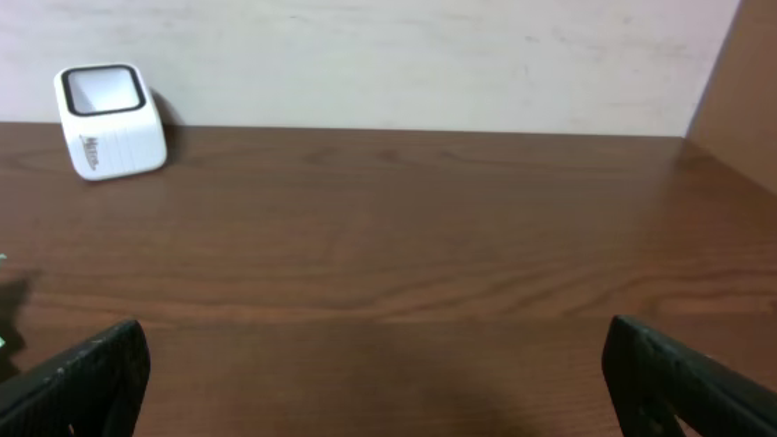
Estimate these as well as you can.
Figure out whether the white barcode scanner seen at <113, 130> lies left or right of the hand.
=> My answer: left.
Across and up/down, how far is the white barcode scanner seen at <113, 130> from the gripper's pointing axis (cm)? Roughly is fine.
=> Go 25 centimetres to the left and 5 centimetres down.
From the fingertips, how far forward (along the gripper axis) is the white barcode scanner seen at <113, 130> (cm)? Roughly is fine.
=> I'd say 35 centimetres.
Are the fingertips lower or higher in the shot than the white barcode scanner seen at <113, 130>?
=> In the shot, the fingertips appear lower than the white barcode scanner seen at <113, 130>.
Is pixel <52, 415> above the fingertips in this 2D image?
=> No.
